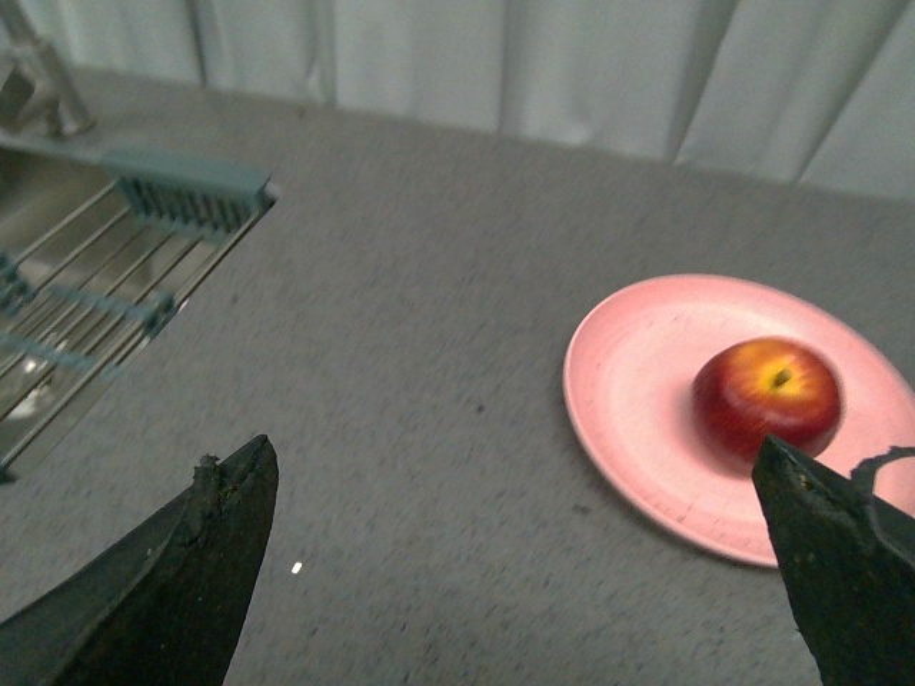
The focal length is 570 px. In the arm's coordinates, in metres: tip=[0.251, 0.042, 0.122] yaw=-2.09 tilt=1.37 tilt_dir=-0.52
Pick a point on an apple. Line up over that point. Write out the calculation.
Apple: at (767, 385)
Where the gripper would land: below the image
Gap right in the image ≈ 0.165 m
Gap up in the image ≈ 0.163 m
Image right, in the arm's axes = (cos(yaw), sin(yaw)) = (cos(-2.09), sin(-2.09)) = (-0.496, -0.868)
Image up, in the arm's axes = (-sin(yaw), cos(yaw)) = (0.868, -0.496)
Move = gap right · image right + gap up · image up = 0.165 · (-0.496, -0.868) + 0.163 · (0.868, -0.496) = (0.060, -0.224) m
Target = tip + move = (0.251, 0.042) + (0.060, -0.224) = (0.311, -0.182) m
Length of the move = √(0.060² + (-0.224)²) = 0.232 m
Lined up before moving (within 0.02 m)? 0.232 ≥ 0.02, so no
